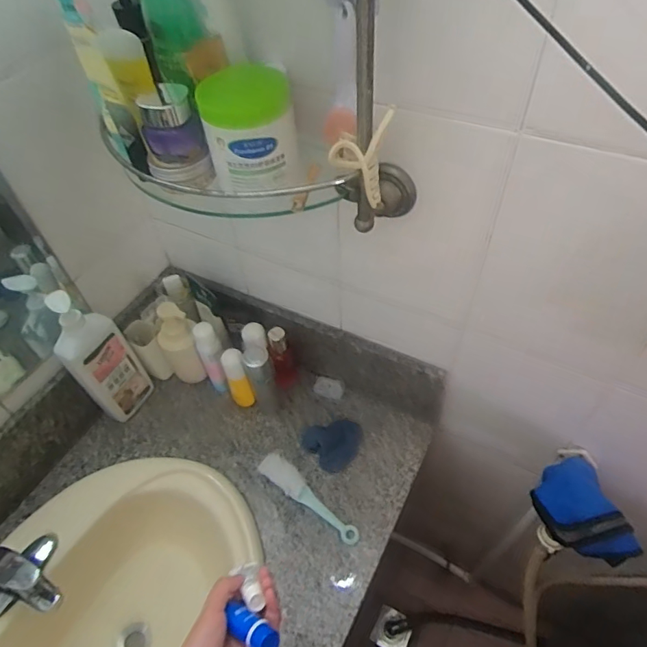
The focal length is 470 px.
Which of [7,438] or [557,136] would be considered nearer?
[557,136]

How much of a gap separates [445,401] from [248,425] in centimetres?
37.3

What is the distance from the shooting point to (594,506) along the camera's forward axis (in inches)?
25.36

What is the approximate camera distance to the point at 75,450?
2.948 ft

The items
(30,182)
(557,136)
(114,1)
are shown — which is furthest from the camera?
(30,182)

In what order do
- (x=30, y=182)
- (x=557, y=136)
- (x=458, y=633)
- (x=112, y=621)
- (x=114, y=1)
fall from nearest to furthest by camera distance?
1. (x=557, y=136)
2. (x=114, y=1)
3. (x=30, y=182)
4. (x=112, y=621)
5. (x=458, y=633)

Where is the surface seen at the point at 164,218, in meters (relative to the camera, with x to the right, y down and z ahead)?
(-0.321, -0.211, 0.953)

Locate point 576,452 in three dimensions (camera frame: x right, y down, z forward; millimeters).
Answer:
(395, 201, 737)

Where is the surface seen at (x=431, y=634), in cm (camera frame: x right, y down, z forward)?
(30.5, 87.7, 133.3)

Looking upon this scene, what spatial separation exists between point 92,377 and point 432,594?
1120 mm

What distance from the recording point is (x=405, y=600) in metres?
1.362

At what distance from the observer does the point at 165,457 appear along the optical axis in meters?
0.873

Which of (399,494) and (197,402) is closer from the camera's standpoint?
(399,494)

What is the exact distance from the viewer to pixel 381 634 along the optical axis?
134.6 centimetres

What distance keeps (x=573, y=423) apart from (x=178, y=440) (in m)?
0.683

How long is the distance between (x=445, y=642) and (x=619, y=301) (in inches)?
47.72

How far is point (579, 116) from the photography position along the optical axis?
0.427m

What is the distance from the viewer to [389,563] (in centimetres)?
138.0

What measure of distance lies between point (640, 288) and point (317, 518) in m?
0.571

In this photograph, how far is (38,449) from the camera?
0.839 m

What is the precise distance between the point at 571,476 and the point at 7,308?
4.091ft

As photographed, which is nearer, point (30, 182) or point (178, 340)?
point (30, 182)

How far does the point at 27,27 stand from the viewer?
66.0 cm
